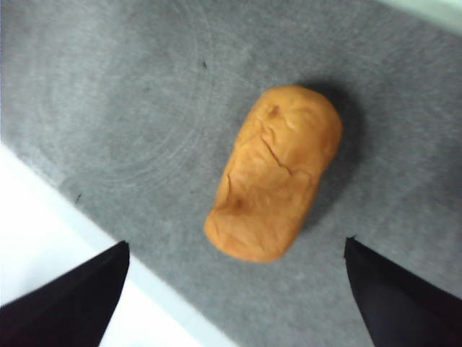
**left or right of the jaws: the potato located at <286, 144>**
Right.

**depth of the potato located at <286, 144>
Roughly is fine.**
145mm.

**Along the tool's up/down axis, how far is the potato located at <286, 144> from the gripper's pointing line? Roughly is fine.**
Up: 32mm.

